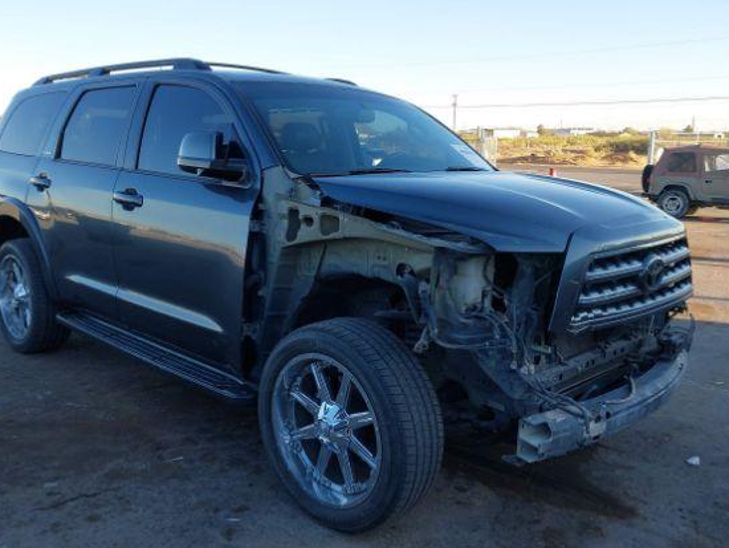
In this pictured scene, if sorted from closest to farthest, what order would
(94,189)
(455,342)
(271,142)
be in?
(455,342)
(271,142)
(94,189)

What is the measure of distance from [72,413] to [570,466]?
302cm

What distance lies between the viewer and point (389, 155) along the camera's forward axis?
4154 millimetres

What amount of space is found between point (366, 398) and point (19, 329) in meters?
3.82

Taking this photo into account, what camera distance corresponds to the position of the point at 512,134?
67.4m

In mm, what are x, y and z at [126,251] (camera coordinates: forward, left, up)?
(4293, 1431, 136)

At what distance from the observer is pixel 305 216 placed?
3.39m

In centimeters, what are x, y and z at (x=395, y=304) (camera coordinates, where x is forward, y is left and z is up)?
(354, -15, -15)

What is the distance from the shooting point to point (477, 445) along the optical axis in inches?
163

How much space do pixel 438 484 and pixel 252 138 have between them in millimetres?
2007

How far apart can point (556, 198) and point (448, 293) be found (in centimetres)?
89

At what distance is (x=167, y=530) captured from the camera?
10.5 feet

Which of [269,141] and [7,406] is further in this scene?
[7,406]

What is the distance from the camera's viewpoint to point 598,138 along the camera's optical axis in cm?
6473

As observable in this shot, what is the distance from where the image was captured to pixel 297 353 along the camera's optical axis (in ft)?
10.7

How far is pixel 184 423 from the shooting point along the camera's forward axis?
4352mm

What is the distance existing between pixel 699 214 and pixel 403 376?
57.4 feet

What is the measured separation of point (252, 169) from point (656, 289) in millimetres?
2038

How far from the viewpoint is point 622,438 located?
4.33 meters

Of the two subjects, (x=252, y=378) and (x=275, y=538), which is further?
(x=252, y=378)

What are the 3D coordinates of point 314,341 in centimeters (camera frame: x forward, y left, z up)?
(317, 22, -30)

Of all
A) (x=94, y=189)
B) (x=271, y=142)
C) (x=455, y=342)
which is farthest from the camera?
(x=94, y=189)
